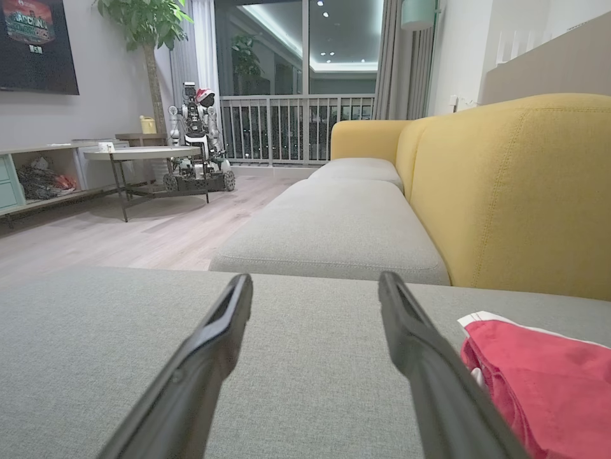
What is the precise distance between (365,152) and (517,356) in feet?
9.366

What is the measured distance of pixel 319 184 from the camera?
1429 mm

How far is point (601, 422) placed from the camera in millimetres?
176

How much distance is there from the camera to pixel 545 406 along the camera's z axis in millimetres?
185

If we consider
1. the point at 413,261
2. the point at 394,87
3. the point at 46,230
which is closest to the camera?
the point at 413,261

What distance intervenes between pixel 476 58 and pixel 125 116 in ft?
10.228

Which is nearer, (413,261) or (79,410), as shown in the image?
(79,410)

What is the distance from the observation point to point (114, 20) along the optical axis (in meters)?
3.059

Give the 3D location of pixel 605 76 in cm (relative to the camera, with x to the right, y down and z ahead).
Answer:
(71.3, -36.5, 73.0)

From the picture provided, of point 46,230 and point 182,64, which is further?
point 182,64

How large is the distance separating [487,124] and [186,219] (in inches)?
80.36

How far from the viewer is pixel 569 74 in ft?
2.898

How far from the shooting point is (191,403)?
0.061 metres

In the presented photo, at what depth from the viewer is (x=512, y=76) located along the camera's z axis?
131.7cm

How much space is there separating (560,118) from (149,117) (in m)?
3.422

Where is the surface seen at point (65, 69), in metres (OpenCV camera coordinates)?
(-1.903, -1.267, 2.550)

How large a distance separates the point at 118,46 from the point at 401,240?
3.602 metres

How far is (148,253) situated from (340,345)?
1589 mm

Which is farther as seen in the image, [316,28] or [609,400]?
[316,28]

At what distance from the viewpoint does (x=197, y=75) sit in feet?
13.298

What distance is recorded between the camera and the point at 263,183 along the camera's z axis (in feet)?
12.329

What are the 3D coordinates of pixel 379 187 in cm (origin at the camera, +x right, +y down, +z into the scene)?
(33.3, -18.6, 142.5)

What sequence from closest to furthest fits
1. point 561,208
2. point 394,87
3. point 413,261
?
point 561,208 → point 413,261 → point 394,87
